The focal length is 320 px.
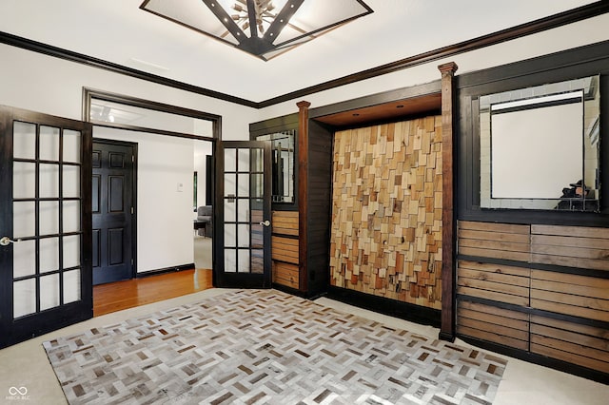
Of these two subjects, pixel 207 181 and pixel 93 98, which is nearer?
pixel 93 98

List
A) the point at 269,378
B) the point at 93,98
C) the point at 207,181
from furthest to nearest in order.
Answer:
the point at 207,181
the point at 93,98
the point at 269,378

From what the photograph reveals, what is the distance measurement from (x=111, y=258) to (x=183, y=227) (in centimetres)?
114

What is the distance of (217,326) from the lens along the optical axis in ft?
10.4

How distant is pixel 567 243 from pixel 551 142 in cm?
78

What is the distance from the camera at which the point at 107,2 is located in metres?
2.38

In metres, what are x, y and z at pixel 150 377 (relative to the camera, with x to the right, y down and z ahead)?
(-1.09, 1.24, 2.27)

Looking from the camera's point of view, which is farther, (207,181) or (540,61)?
(207,181)

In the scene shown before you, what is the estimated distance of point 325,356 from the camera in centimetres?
259

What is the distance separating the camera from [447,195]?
2.86m

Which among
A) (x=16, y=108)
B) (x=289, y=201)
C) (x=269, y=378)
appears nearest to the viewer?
(x=269, y=378)

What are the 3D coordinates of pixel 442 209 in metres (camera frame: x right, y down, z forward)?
(1.37, 0.07, 3.18)

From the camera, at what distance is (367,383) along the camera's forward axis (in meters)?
2.24

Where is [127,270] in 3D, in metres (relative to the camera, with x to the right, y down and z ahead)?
(-2.70, 1.04, 4.90)

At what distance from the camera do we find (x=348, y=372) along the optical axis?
238 cm

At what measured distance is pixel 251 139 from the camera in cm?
488

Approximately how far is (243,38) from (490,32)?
6.71ft

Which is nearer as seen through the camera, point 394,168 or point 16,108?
point 16,108

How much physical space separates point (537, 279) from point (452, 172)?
41.8 inches

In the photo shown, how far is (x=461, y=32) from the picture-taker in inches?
107

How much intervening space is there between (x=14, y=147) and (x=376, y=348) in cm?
362

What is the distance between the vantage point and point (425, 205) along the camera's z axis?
3.45 m

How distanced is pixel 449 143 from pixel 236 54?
7.33ft
